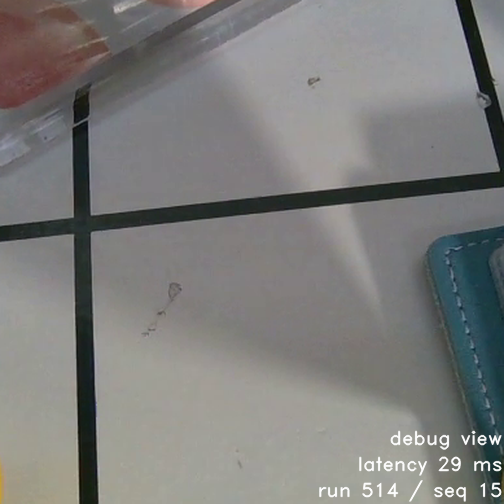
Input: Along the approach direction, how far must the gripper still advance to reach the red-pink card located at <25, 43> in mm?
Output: 51 mm
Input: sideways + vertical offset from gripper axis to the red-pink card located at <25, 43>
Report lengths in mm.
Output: left by 48 mm, up by 69 mm
